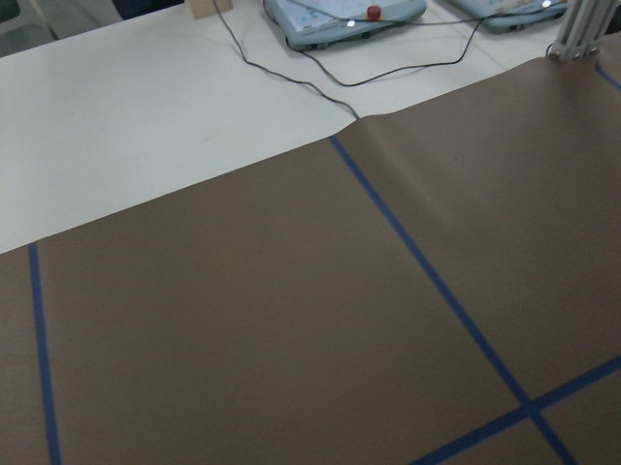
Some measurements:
nearest pick (the spot at pixel (463, 147), the spot at pixel (107, 366)):
The spot at pixel (107, 366).
distance between the spot at pixel (17, 239) and the spot at pixel (442, 331):
63 centimetres.
distance between the spot at pixel (463, 147) and the spot at pixel (566, 137):
13 centimetres.
